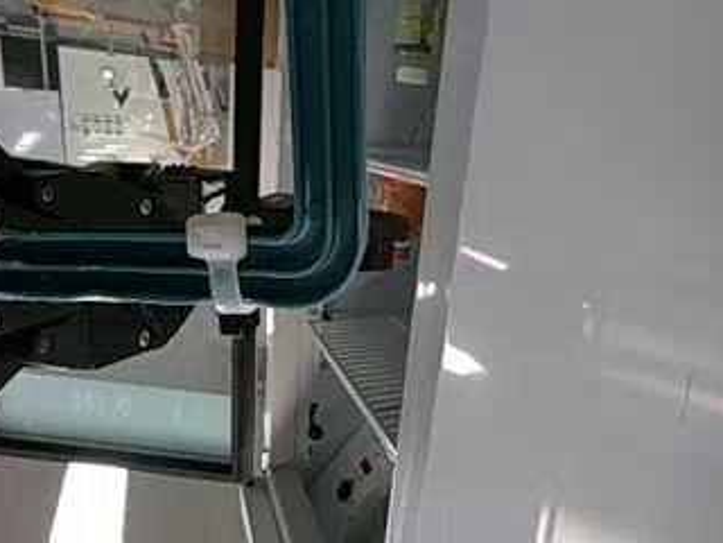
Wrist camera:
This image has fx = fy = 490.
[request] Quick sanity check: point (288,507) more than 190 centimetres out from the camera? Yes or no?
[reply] No
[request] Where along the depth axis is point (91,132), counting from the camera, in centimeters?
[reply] About 71.5 centimetres
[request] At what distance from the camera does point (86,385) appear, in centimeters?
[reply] About 84.1 centimetres
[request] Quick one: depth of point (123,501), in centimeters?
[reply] About 168.0 centimetres
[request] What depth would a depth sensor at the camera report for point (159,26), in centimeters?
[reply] About 68.2 centimetres
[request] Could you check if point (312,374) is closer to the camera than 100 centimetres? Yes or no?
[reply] Yes
